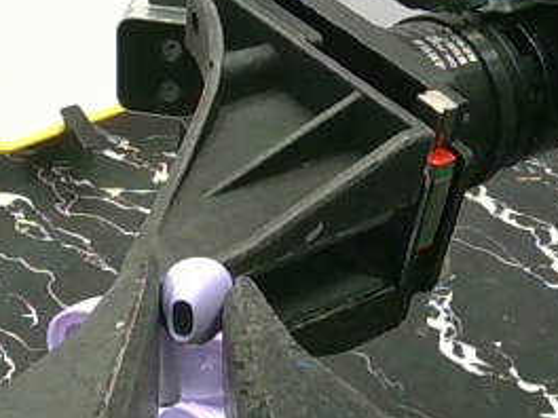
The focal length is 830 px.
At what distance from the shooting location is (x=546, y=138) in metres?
0.278

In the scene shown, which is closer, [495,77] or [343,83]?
[343,83]

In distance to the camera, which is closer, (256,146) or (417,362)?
(256,146)

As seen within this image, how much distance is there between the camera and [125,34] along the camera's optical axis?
30.3 centimetres

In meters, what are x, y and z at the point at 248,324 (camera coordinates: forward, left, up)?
(0.119, 0.005, -0.016)

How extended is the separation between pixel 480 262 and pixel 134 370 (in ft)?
1.343

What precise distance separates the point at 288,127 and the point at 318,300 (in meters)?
0.047

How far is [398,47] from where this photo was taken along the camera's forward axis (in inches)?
9.15

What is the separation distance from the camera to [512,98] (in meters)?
0.260

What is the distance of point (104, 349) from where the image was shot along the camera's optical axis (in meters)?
0.105

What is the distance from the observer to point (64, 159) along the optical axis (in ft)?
1.706

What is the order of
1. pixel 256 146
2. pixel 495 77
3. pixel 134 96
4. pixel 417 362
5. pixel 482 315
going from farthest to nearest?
1. pixel 482 315
2. pixel 417 362
3. pixel 134 96
4. pixel 495 77
5. pixel 256 146

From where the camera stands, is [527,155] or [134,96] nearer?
[527,155]

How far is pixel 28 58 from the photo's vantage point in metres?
0.507

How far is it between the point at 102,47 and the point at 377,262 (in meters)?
0.363

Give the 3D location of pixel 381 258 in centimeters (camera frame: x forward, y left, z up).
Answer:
(23.0, -2.7, -1.3)

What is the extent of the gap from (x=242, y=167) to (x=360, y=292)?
0.048m

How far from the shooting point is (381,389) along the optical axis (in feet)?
1.296

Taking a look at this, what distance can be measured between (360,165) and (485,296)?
0.287 metres

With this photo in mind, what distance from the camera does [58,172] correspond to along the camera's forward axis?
0.508 m

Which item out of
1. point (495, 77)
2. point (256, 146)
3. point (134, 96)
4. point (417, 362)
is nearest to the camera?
point (256, 146)

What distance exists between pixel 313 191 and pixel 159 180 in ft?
1.053

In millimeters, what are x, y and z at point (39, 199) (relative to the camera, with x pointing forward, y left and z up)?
(482, 142, 6)
